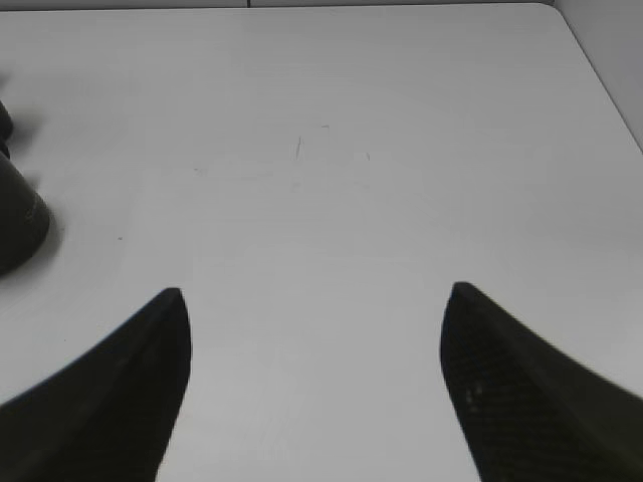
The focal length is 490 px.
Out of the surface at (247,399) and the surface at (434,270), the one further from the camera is the surface at (434,270).
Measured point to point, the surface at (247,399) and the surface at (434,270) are 16.7 cm apart.
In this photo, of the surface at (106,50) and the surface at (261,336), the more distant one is the surface at (106,50).
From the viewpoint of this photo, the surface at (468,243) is 39.6 cm away.
